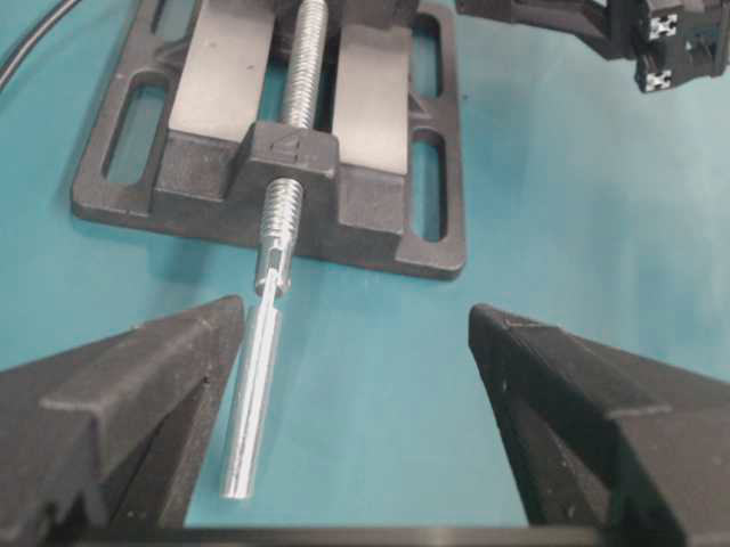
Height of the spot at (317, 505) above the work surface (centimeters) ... 0.0
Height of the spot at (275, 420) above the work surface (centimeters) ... 0.0
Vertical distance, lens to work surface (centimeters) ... 24.6
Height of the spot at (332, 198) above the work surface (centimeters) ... 4.0
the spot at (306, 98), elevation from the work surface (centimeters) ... 4.5
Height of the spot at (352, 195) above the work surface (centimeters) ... 2.7
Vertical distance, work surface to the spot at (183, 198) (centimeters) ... 2.6
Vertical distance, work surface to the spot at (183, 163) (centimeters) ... 2.8
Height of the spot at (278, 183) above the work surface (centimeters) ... 4.4
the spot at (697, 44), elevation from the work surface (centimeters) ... 9.1
